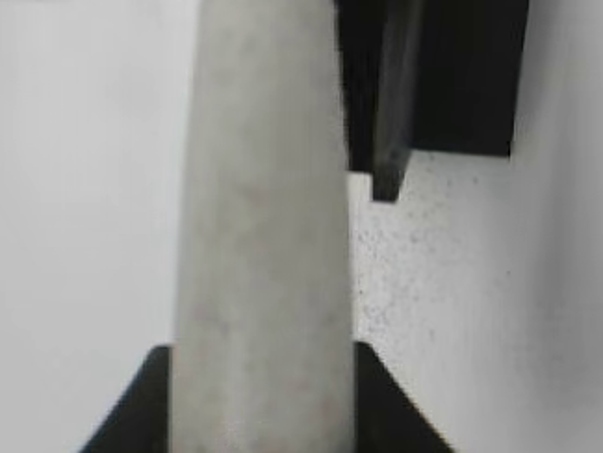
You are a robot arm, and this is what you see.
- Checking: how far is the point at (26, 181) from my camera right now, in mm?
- The camera is 307 millimeters from the point at (26, 181).
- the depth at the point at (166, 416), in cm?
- That's 9.5 centimeters.
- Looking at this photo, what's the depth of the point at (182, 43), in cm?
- That's 28.9 centimeters.
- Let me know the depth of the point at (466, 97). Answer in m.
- I'd estimate 0.276 meters.
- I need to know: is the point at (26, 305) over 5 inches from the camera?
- Yes
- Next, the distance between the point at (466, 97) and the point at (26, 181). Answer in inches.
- It's about 5.8 inches.
